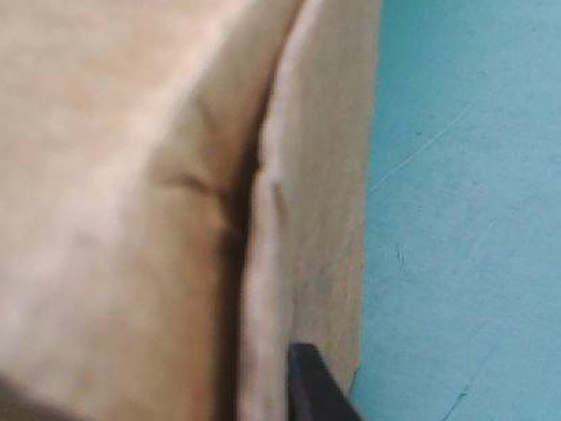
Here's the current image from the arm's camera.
> In this picture, how far from the camera is the spot at (444,131) (cm)?
about 27.5 centimeters
> How far is the spot at (435,126) from where the picture was taken (cm)?
about 27.7 centimeters
> Let me know the depth of the spot at (391,198). Measure in cm.
about 26.5 centimeters
> Quick one: depth of the spot at (424,56) (cm)?
about 29.3 centimeters
> I want to know how far the spot at (429,338) is from the camera. Measure in cm.
about 23.9 centimeters
> Length of the straight line joining the spot at (414,340) and the spot at (424,56) (cm)?
about 12.5 centimeters
